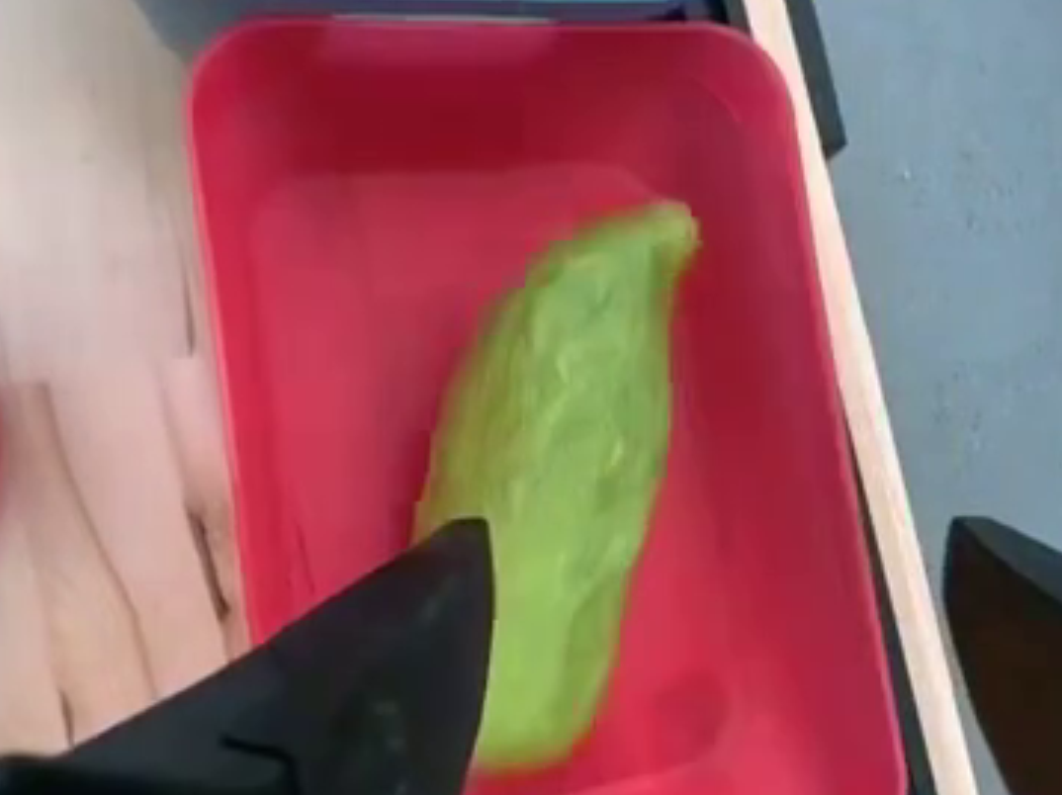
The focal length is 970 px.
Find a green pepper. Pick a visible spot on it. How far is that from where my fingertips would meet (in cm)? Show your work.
Where the fingertips would meet: pixel (729, 564), depth ≈ 10.9 cm
Green pepper: pixel (556, 410), depth ≈ 21.4 cm
Forward = object depth - fingertip depth = 21.4 - 10.9 = 10.5 cm
Right of the fingertips ≈ -2.8 cm
Down from the fingertips ≈ -1.6 cm
Straight-line distance = √(forward² + right² + down²) = √(10.5² + (-2.8)² + (-1.6)²) = 11.0 cm
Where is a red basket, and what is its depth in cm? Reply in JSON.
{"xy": [413, 146], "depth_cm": 24.1}
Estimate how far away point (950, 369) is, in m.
1.28
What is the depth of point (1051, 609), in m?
0.08
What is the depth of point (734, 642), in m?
0.26
